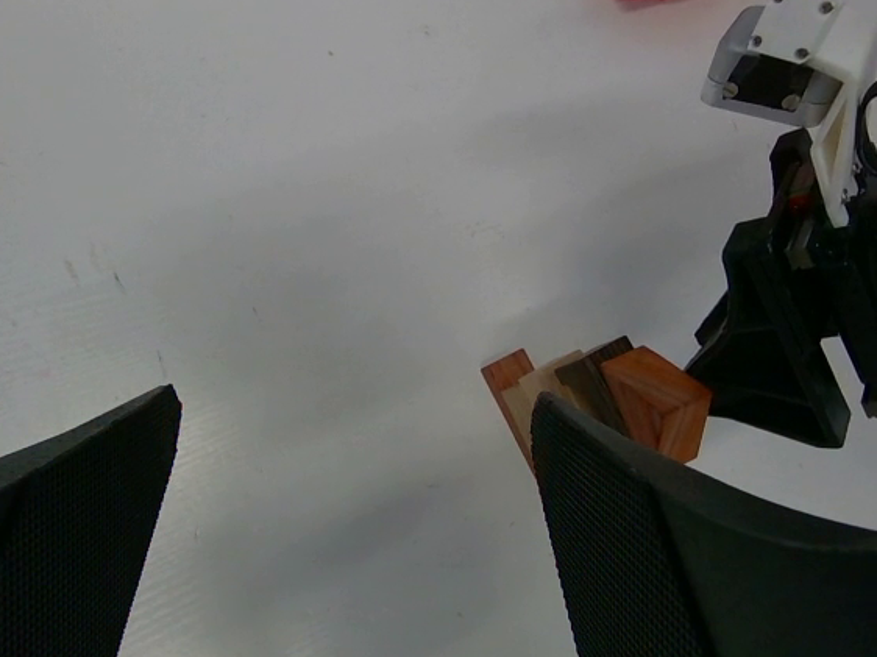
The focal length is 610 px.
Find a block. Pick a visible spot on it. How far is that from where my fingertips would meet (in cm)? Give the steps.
Where the fingertips would meet: pixel (351, 399), depth ≈ 14.9 cm
Block: pixel (663, 404), depth ≈ 27.1 cm
Forward = object depth - fingertip depth = 27.1 - 14.9 = 12.2 cm
Right of the fingertips ≈ 13.5 cm
Down from the fingertips ≈ 1.7 cm
Total distance = sqrt(forward^2 + right^2 + down^2) = sqrt(12.2^2 + 13.5^2 + 1.7^2) = 18.3 cm
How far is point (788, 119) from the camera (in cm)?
21.6
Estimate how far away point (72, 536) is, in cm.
10.0
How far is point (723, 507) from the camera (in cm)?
7.7
